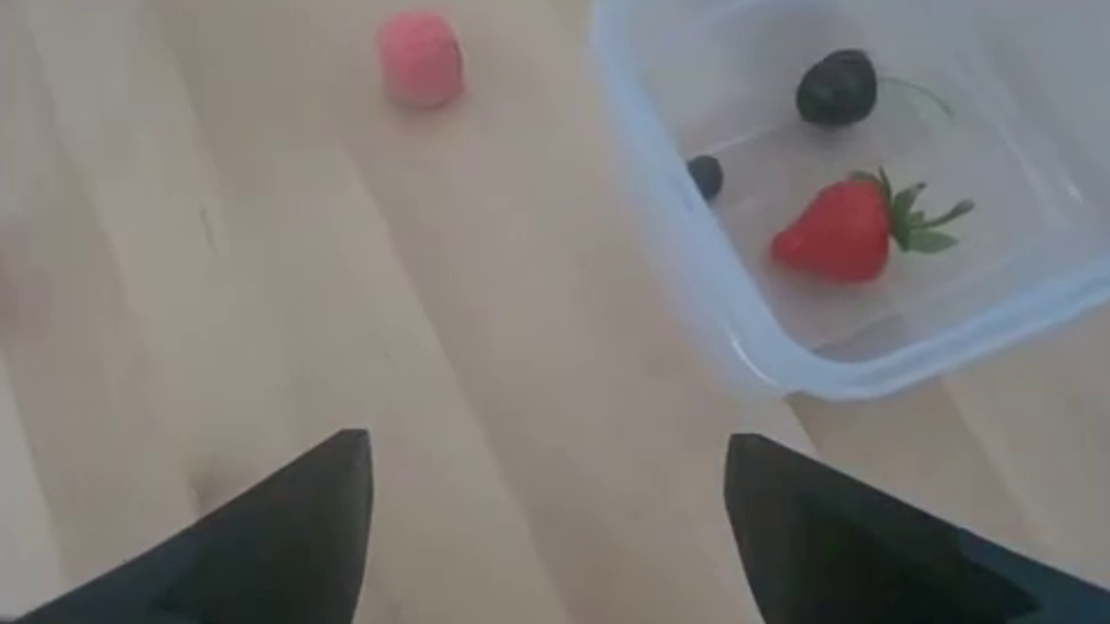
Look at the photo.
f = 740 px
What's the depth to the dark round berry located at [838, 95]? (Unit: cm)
25.2 cm
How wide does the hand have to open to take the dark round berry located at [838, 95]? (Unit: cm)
2.6 cm
